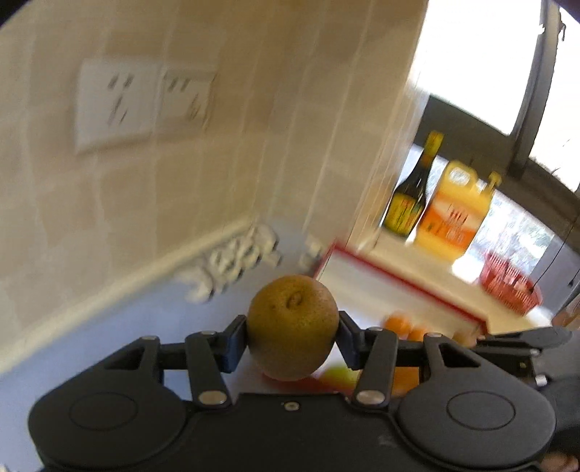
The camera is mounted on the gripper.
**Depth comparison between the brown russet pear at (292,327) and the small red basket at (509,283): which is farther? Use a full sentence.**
Between the brown russet pear at (292,327) and the small red basket at (509,283), the more distant from the lens is the small red basket.

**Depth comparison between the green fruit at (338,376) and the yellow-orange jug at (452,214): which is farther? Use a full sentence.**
Between the green fruit at (338,376) and the yellow-orange jug at (452,214), the more distant from the lens is the yellow-orange jug.

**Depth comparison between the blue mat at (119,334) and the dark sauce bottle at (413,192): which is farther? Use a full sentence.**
Between the blue mat at (119,334) and the dark sauce bottle at (413,192), the more distant from the lens is the dark sauce bottle.

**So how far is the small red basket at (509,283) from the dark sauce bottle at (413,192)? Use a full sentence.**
Between the small red basket at (509,283) and the dark sauce bottle at (413,192), the distance is 13.0 inches.

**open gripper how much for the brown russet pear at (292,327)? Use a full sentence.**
To grasp the brown russet pear at (292,327), the gripper must open about 1.7 inches.

